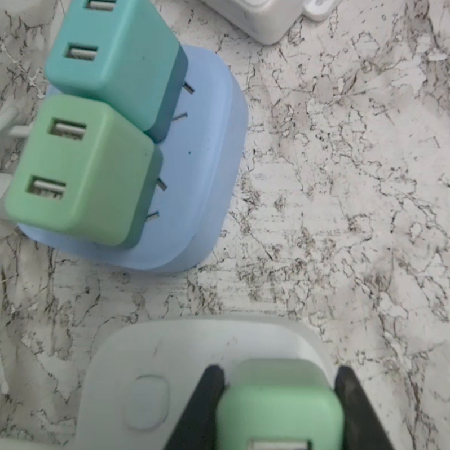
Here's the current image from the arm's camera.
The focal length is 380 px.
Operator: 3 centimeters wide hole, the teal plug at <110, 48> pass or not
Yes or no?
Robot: No
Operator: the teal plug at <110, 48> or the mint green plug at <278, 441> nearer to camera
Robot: The mint green plug
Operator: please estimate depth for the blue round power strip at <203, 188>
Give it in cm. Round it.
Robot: 15 centimeters
